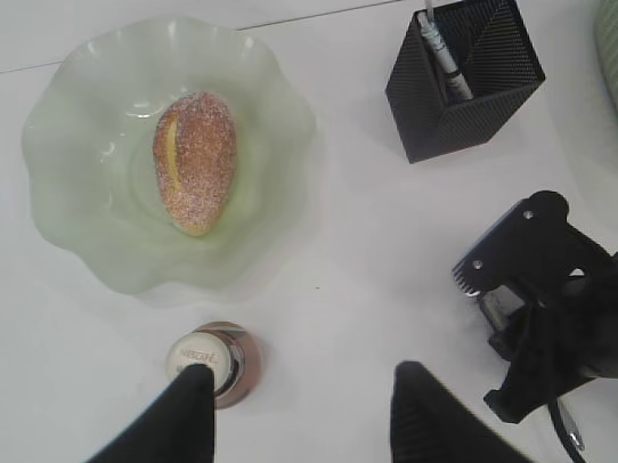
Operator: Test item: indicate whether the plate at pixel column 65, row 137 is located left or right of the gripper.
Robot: left
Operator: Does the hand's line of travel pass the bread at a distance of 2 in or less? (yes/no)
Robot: no
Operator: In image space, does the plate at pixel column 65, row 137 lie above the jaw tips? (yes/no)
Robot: yes
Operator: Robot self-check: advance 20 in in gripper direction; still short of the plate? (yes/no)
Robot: no
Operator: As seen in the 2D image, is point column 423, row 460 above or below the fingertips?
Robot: below
